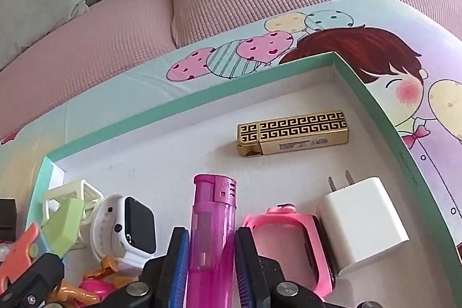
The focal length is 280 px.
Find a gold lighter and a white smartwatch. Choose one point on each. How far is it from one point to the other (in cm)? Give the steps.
Gold lighter: pixel (293, 134), depth ≈ 19.0 cm
White smartwatch: pixel (130, 233), depth ≈ 16.9 cm
Gap in the image plane ≈ 12.5 cm
Depth gap = 19.0 − 16.9 = 2.1 cm
Straight-line distance = √(gap in the image plane² + depth gap²) = √(12.5² + 2.1²) = 12.7 cm
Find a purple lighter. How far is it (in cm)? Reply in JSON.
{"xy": [210, 265], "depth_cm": 11.3}
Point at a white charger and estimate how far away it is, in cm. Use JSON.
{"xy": [364, 226], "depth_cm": 12.7}
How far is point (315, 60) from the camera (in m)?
0.207
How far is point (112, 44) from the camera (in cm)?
46.0
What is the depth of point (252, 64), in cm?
26.6
